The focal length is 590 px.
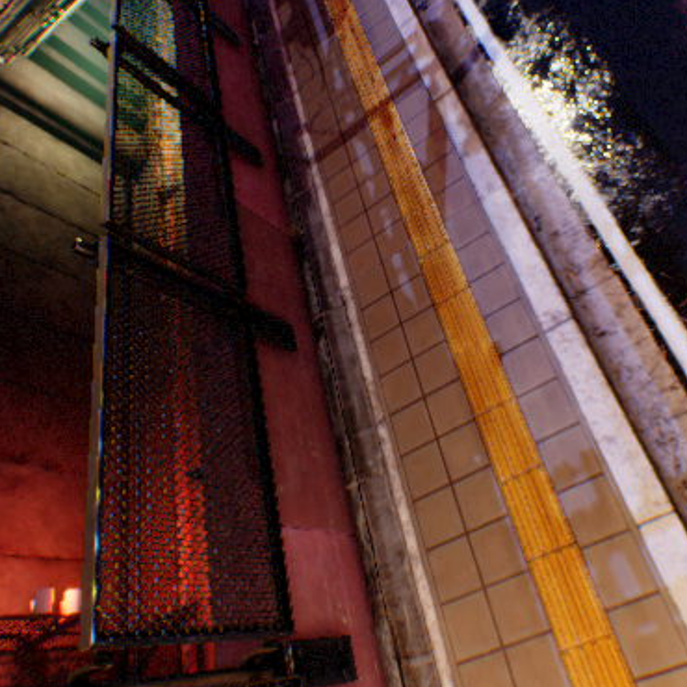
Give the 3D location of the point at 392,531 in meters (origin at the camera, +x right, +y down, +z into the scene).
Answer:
(0.38, 1.34, 4.39)

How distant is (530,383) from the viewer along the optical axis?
161 inches

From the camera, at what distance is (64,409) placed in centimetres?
1603

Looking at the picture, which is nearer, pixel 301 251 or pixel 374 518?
pixel 374 518

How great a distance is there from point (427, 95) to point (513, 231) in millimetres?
2001

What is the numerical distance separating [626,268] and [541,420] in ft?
4.24

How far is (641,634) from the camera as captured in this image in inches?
128

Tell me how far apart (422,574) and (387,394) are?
1352 millimetres

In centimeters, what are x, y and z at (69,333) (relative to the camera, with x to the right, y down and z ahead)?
(-743, -36, 1726)

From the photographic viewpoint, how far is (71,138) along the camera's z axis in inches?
817

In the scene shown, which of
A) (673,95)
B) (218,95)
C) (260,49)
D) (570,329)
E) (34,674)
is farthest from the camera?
(34,674)

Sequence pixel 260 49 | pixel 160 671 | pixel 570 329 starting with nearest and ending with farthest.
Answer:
pixel 570 329, pixel 260 49, pixel 160 671

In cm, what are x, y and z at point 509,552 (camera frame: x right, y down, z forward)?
(108, 132, 383)

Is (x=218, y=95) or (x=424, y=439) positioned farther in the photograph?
(x=218, y=95)

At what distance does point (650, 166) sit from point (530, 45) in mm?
1965

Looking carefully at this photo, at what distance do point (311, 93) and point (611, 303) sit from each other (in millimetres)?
4551

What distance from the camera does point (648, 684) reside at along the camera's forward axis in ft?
10.4

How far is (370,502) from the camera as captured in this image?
180 inches

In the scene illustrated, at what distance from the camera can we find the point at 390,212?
17.9 feet

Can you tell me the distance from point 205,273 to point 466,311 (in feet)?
6.50

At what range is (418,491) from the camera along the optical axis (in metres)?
4.38

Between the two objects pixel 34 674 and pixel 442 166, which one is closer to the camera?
pixel 442 166

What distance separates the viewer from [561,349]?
4.01 meters
